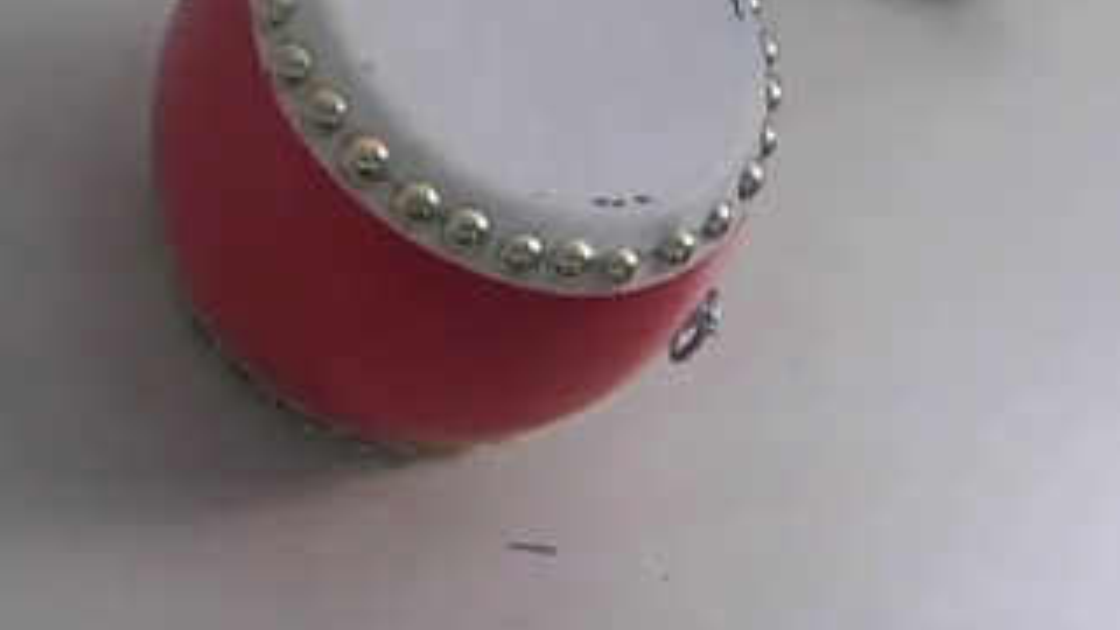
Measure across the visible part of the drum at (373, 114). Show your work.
Actual size ≈ 13.4 cm
Endpoints: (154, 92), (767, 154)
Size in pixels = √((767 - 154)² + (154 - 92)²) = 616 px
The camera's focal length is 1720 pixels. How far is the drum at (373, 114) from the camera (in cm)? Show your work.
Depth = focal length × actual size / size in pixels = 1720 × 13.4 / 616 = 37.4 cm
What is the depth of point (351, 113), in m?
0.337
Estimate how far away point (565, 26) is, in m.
0.358
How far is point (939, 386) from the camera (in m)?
0.509
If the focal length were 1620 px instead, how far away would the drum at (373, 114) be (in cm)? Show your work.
Depth = focal length × actual size / size in pixels = 1620 × 13.4 / 616 = 35.2 cm
